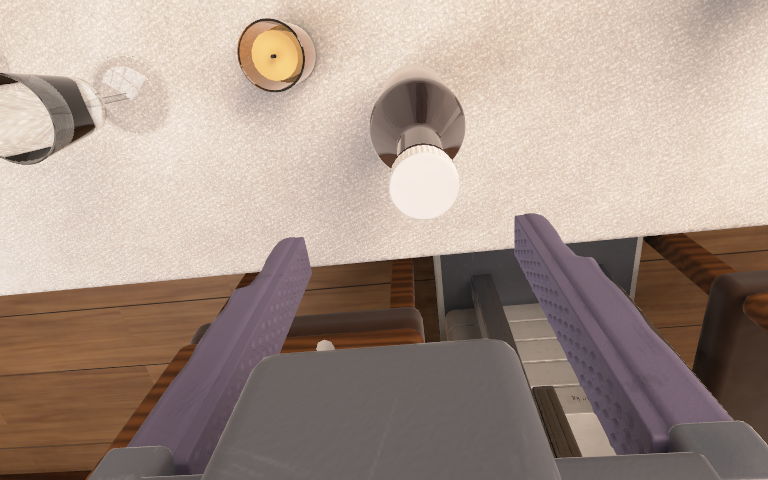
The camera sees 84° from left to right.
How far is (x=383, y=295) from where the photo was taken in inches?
59.38

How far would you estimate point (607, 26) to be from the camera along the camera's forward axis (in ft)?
1.511

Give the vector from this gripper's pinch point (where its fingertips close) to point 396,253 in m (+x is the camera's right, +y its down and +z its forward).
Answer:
(0.007, 0.017, 0.422)

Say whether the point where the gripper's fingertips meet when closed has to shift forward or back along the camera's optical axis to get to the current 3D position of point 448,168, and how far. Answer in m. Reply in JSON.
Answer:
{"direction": "forward", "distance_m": 0.031}

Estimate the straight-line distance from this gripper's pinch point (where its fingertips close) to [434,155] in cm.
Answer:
5.2

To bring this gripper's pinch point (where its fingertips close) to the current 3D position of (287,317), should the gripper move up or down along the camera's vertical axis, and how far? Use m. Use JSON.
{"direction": "down", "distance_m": 0.023}

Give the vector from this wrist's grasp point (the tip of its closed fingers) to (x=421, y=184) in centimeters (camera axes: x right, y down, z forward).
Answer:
(0.8, -2.8, 3.5)

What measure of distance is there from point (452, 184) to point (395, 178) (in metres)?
0.027

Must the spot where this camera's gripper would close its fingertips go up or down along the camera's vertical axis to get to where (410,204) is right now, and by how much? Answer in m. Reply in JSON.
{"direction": "up", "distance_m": 0.019}

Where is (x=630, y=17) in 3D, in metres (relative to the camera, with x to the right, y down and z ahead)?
(0.263, -0.238, 0.456)

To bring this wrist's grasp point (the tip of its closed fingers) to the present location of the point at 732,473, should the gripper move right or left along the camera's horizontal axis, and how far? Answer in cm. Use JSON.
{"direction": "right", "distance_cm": 4.1}

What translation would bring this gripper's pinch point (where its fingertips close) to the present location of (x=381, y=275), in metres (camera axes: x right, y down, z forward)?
(-0.018, 0.121, 1.305)

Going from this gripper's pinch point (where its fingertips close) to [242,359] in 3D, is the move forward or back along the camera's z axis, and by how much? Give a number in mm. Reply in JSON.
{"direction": "back", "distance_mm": 64}

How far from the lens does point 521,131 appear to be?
51.2 centimetres

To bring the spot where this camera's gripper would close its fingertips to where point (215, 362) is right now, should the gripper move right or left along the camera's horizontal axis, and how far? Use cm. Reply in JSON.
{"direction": "left", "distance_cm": 5.0}

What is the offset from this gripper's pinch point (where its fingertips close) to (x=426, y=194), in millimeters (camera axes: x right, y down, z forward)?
(11, -24, 37)

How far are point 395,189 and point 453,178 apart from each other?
28 millimetres

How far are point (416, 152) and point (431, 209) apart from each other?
0.029m

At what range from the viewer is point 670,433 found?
70 mm

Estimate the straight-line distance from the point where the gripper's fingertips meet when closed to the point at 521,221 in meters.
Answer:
0.043
